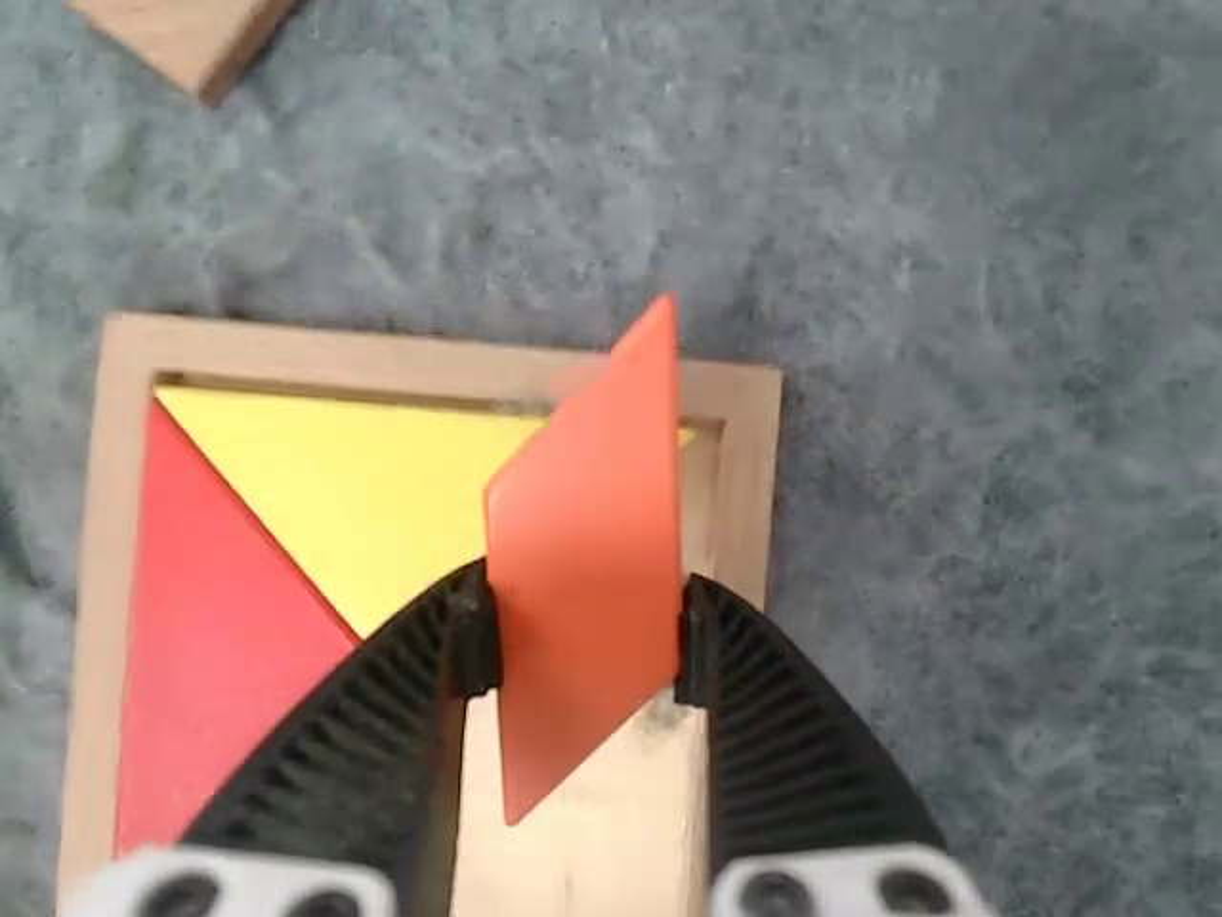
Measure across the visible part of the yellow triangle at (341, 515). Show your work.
Actual size ~ 3.7 cm
Edge pixels: (334, 604), (352, 400)
Size in pixels = sqrt((352 - 334)**2 + (604 - 400)**2) = 205 px
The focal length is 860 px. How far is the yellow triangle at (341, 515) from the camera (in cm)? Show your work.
Distance from the camera = focal length * actual size / size in pixels = 860 * 3.7 / 205 = 15.5 cm
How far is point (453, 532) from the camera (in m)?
0.16
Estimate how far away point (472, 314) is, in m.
0.16
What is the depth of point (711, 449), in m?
0.16
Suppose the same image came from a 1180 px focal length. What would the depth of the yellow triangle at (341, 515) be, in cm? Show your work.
Distance from the camera = focal length * actual size / size in pixels = 1180 * 3.7 / 205 = 21.3 cm
